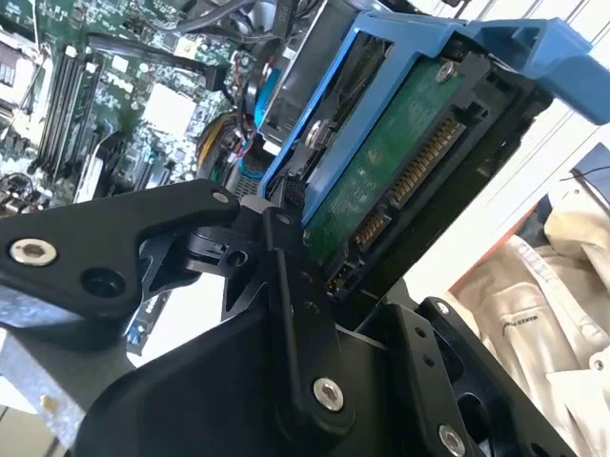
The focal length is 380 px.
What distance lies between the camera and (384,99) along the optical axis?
0.371ft

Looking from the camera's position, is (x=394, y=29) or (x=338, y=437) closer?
(x=338, y=437)

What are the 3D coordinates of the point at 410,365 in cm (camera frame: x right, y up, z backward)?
(2.3, -3.0, -8.2)

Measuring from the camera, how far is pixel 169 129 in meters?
0.407

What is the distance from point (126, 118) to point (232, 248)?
366 mm

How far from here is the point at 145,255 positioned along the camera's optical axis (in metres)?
0.091

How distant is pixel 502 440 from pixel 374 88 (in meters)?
0.106

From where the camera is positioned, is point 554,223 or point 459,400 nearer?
point 459,400

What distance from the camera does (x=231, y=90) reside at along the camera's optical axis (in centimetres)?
38.6

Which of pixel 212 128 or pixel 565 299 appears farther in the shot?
pixel 565 299

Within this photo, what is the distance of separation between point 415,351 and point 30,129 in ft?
1.556

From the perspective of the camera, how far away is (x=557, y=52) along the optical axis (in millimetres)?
73

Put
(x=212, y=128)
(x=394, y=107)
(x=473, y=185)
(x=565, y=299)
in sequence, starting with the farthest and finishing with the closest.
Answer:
1. (x=565, y=299)
2. (x=212, y=128)
3. (x=394, y=107)
4. (x=473, y=185)

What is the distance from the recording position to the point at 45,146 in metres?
0.411

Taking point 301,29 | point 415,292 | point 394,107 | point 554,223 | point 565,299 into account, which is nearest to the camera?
point 394,107

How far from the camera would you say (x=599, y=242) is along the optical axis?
2.370ft

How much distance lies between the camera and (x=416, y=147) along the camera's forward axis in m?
0.094

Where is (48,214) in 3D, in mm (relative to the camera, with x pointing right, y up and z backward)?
(-48, 2, -70)

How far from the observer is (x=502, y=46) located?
8.4 cm

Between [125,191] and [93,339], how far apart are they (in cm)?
43.0

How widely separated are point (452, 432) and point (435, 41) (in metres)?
0.092

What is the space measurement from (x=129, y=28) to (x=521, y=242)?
75.7 cm

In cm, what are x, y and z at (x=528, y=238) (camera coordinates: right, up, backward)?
(47.8, -2.3, -79.5)
